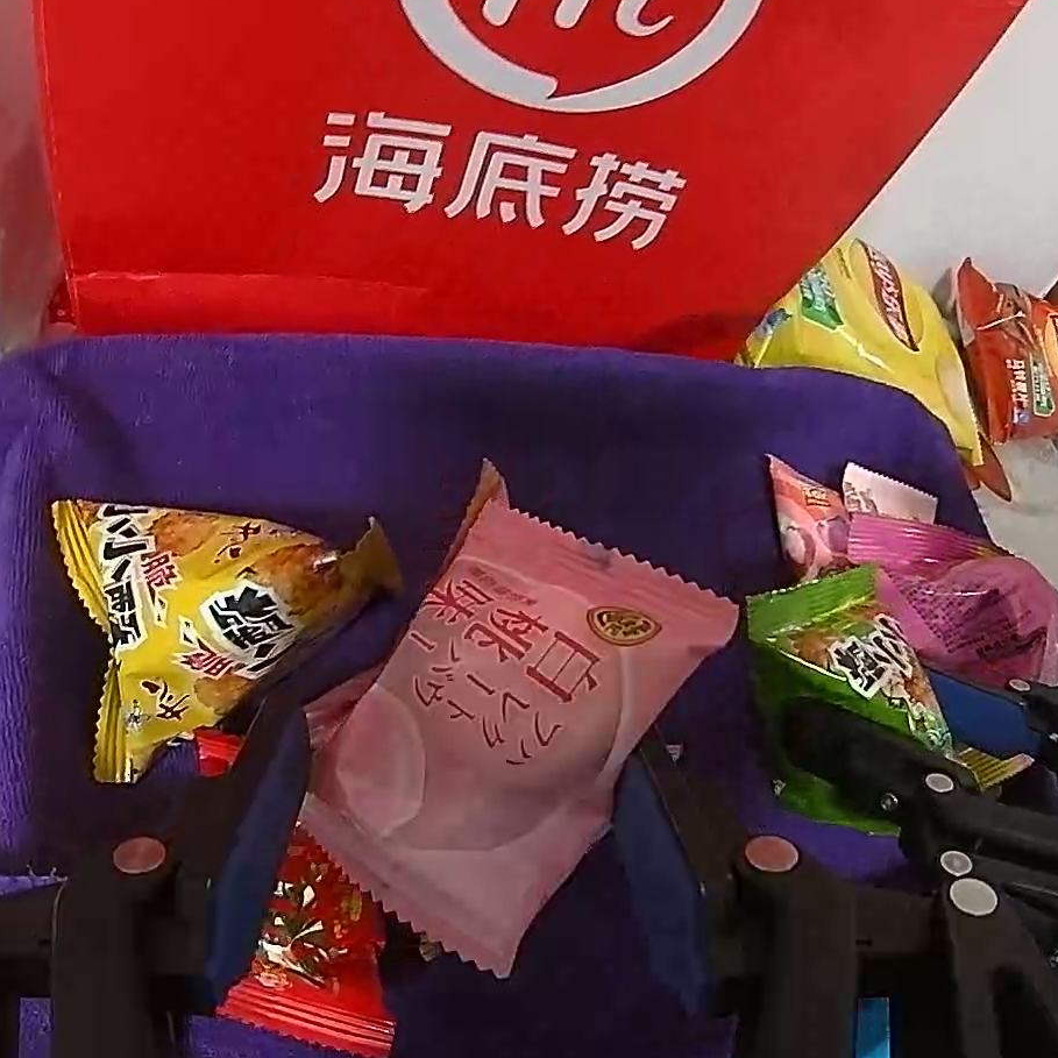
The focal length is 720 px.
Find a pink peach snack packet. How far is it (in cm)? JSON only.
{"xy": [461, 790], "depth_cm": 10.2}
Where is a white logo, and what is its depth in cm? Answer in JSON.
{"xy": [474, 55], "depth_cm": 13.1}
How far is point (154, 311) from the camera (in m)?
0.179
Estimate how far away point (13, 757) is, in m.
0.121
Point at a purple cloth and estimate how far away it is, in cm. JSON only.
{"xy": [319, 433], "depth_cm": 19.5}
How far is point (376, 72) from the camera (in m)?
0.132
